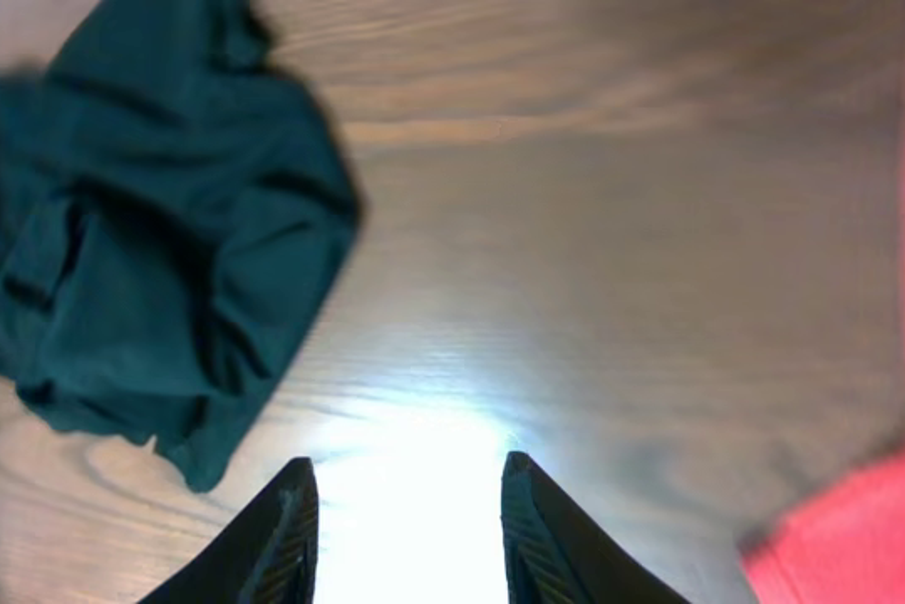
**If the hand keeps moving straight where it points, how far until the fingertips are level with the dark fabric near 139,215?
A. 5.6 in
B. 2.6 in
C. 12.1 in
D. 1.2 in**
C

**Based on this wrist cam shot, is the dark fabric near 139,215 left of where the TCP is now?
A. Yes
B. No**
A

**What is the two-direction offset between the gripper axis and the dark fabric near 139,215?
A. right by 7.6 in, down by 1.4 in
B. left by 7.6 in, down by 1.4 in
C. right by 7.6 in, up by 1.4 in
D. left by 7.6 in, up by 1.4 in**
B

